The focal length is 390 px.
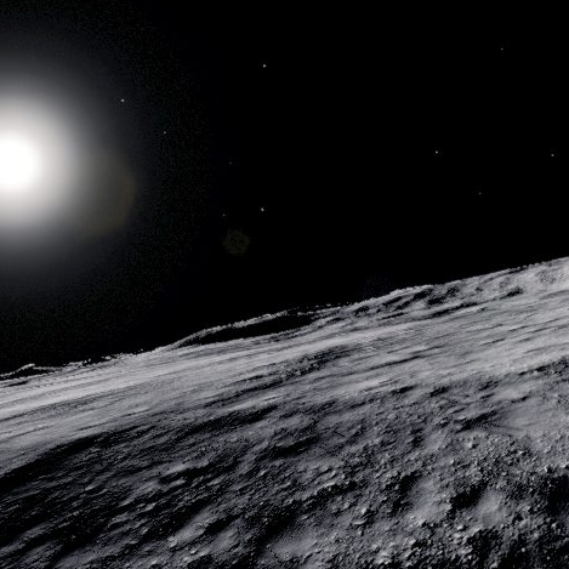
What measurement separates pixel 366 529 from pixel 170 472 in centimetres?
551

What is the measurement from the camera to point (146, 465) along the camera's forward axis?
408 inches

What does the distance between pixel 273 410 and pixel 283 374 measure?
6347 millimetres

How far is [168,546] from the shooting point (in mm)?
6851

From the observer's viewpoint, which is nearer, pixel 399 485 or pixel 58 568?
pixel 399 485

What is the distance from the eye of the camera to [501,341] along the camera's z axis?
45.2 ft

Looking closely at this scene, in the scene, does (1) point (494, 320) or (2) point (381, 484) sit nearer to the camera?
(2) point (381, 484)

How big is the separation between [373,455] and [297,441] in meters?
2.14

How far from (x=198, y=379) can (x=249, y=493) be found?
619 inches

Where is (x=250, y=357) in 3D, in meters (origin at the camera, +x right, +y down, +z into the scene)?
(-2.72, 6.12, 32.70)

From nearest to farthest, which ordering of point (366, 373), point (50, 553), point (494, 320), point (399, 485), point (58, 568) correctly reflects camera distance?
1. point (399, 485)
2. point (58, 568)
3. point (50, 553)
4. point (366, 373)
5. point (494, 320)

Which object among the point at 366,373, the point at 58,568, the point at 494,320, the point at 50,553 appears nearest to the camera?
the point at 58,568

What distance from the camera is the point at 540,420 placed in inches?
281

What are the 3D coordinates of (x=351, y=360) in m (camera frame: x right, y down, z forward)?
(3.02, 3.45, 17.42)

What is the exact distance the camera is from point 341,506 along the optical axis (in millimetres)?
6524

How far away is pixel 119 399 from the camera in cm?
2130

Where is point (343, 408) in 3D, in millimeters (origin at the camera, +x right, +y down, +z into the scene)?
(1606, 3304, 10424)

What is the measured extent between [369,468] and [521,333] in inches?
417

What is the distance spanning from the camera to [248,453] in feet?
31.0

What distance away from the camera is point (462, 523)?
533cm

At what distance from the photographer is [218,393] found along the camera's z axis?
16.6 m

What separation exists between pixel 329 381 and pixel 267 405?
2646mm

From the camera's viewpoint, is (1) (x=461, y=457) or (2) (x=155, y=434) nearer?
(1) (x=461, y=457)
